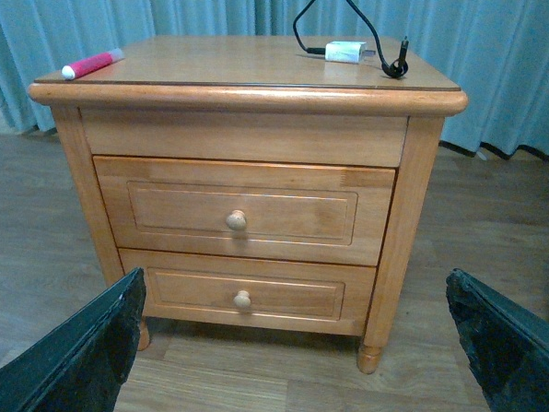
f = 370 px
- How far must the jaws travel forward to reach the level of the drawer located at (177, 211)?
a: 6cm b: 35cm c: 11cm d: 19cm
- b
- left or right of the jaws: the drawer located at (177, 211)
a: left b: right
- a
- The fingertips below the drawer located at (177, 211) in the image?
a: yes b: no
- a
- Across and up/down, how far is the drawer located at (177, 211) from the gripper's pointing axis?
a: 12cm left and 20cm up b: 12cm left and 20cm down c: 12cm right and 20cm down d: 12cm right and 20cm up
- b
